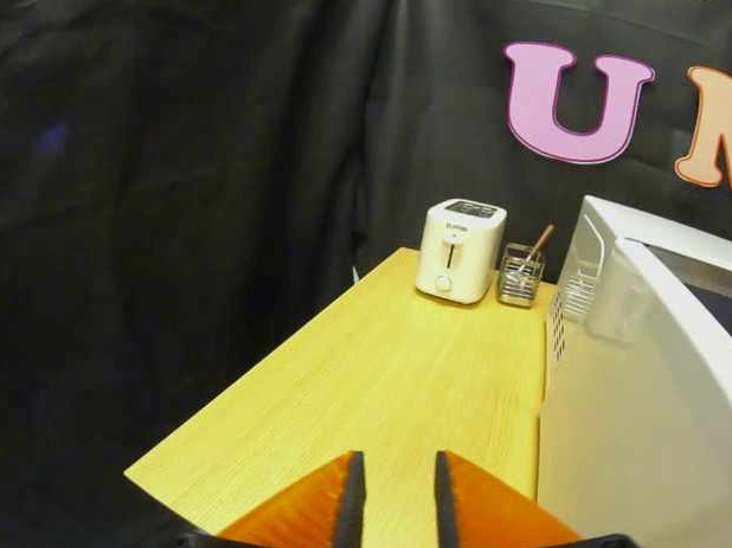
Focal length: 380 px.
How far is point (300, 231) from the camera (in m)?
0.765
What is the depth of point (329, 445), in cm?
32.1
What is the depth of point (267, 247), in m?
0.660
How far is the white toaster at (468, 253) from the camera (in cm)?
63.7
